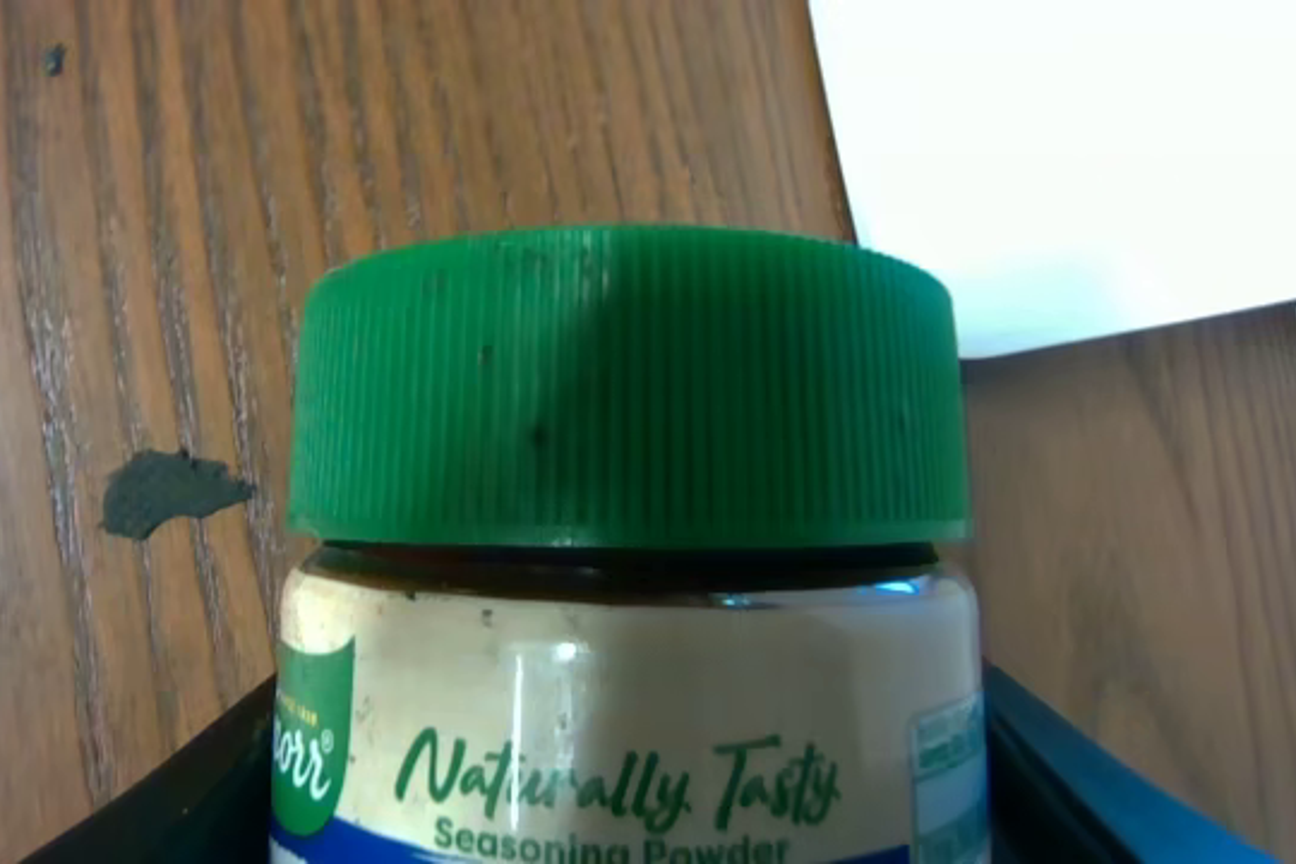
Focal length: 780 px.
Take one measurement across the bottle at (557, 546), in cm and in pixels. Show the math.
Actual size ≈ 5.2 cm
Opposite edges: (322, 546), (932, 546)
Size in the image = 932 - 322 = 610 px
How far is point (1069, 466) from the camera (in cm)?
16.4
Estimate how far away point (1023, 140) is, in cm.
11.1
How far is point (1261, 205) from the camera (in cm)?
9.3
